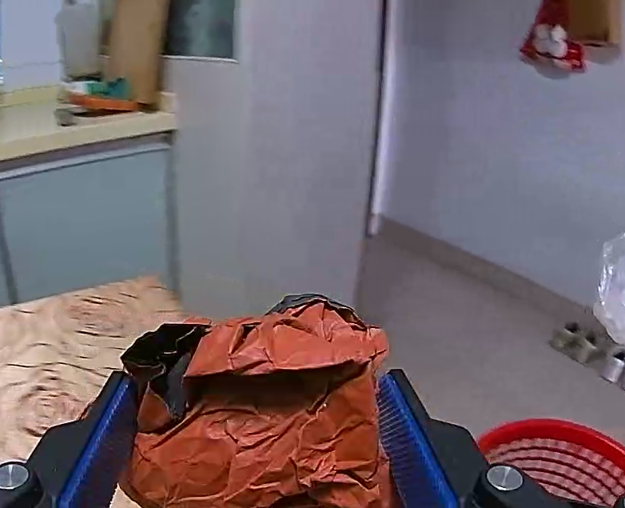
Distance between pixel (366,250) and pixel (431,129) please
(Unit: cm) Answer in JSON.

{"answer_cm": 64}

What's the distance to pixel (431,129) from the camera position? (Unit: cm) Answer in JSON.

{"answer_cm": 215}

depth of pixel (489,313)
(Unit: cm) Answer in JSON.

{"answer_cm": 187}

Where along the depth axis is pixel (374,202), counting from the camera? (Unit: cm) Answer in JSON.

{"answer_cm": 248}

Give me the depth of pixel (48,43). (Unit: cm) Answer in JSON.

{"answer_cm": 118}

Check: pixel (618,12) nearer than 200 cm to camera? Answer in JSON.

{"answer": true}

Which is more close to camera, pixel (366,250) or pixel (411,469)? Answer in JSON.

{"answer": "pixel (411,469)"}

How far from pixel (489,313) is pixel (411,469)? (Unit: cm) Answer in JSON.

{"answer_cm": 192}

